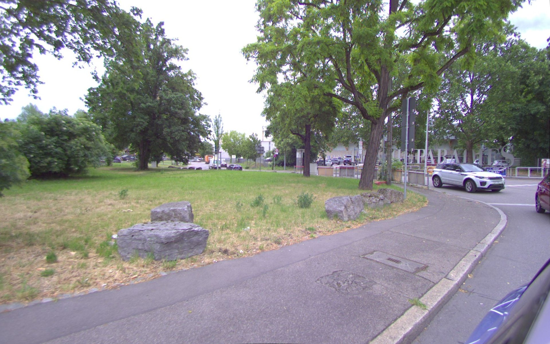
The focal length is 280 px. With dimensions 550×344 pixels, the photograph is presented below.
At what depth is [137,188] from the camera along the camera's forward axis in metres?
11.7

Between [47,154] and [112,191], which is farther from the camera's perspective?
[47,154]

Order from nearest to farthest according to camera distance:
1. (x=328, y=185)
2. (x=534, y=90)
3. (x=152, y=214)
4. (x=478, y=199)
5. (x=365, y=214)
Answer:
1. (x=152, y=214)
2. (x=365, y=214)
3. (x=478, y=199)
4. (x=328, y=185)
5. (x=534, y=90)

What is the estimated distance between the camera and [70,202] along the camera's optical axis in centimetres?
797

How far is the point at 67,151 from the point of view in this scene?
1672 cm

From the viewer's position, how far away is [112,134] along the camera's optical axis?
90.0 feet

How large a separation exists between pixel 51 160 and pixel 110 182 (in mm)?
3961

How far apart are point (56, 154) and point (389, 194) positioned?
698 inches

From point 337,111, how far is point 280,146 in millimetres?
29148

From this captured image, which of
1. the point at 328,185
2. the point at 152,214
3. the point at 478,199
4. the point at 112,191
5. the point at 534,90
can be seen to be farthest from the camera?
the point at 534,90

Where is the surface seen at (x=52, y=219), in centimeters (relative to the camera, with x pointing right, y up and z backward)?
(-469, -105, -610)

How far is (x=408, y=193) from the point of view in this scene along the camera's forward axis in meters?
12.8

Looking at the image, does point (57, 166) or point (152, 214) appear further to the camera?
point (57, 166)

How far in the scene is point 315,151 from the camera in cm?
5792

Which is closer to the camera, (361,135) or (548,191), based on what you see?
(548,191)

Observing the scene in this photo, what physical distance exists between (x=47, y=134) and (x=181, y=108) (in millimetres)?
15621

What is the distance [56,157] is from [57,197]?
9299mm

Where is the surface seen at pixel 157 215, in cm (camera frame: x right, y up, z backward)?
(-217, -85, -542)

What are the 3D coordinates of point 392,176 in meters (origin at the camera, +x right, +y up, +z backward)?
(7.40, -0.46, -17.30)

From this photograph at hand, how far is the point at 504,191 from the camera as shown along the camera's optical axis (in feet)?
51.8

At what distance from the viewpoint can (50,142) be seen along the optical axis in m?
16.4

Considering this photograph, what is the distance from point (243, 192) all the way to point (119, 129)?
68.7ft

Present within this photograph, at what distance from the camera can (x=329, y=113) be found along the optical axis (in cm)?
2010
